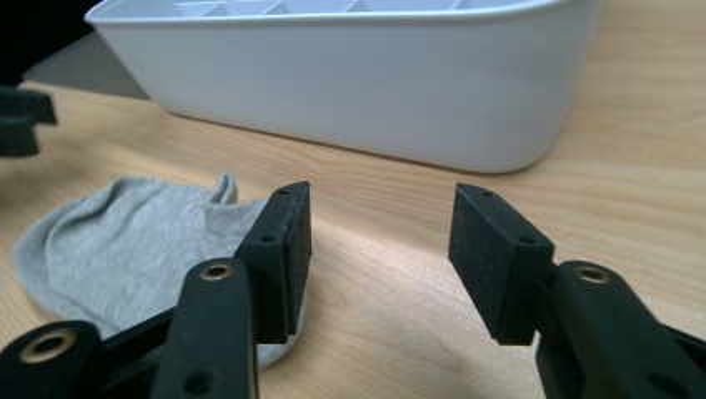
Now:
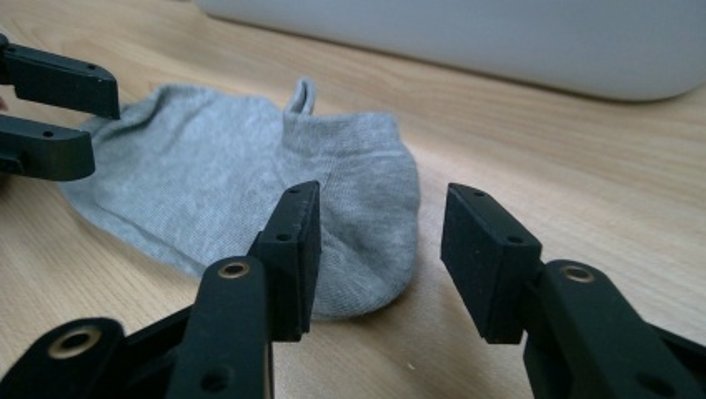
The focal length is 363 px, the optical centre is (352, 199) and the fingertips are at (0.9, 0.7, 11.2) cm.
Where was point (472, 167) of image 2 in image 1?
[366, 235]
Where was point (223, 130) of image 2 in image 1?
[165, 217]
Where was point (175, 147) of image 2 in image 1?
[124, 234]
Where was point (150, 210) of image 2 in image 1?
[96, 292]
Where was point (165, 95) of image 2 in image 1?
[119, 187]
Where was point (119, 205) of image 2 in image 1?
[70, 289]
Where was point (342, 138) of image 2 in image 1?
[245, 221]
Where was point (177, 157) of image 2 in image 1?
[124, 243]
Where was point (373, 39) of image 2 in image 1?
[297, 130]
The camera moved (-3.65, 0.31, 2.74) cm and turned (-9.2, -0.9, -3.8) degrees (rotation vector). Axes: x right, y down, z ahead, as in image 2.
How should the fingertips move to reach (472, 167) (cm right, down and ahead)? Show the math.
Match in image 1: (366, 235)
Lens distortion: small
With the camera's turn undone = (366, 235) rotated by (9.2, 0.9, 3.8) degrees = (371, 178)
Disparity in x = 371 - 472 = -101 px
Pixels from centre = 371 - 352 = 19 px
Depth = (focal length * move right - pixels from centre * move ahead) / disparity = (363 * (-3.65) - 19 * 2.74) / (-101) = (-1324.95 - 52.06) / (-101) = -1377.01 / (-101) = 13.6 cm
Right of the camera = (x - centre x) * depth / focal length = (472 - 352) * 13.6 / 363 = 4.5 cm
Down from the camera = (y - centre y) * depth / focal length = (167 - 199) * 13.6 / 363 = -1.2 cm
From the fingertips = (right, down, depth) - fingertips = (4.5, -1.2, 13.6) - (0.9, 0.7, 11.2) = (3.6, -1.9, 2.4) cm
If I closed now, would that point be between the fingertips? no
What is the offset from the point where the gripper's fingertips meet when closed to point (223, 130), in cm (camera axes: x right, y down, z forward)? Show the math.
Match in image 1: (165, 217)
Lens distortion: small
With the camera's turn undone = (165, 217) rotated by (9.2, 0.9, 3.8) degrees = (172, 146)
Disparity in x = 172 - 223 = -51 px
Pixels from centre = 172 - 352 = -180 px
Depth = (focal length * move right - pixels from centre * move ahead) / disparity = (363 * (-3.65) - (-180) * 2.74) / (-51) = (-1324.95 - (-493.2)) / (-51) = -831.75 / (-51) = 16.3 cm
Right of the camera = (x - centre x) * depth / focal length = (223 - 352) * 16.3 / 363 = -5.8 cm
Down from the camera = (y - centre y) * depth / focal length = (130 - 199) * 16.3 / 363 = -3.1 cm
From the fingertips = (right, down, depth) - fingertips = (-5.8, -3.1, 16.3) - (0.9, 0.7, 11.2) = (-6.7, -3.8, 5.1) cm
If I closed now, would that point be between the fingertips? no
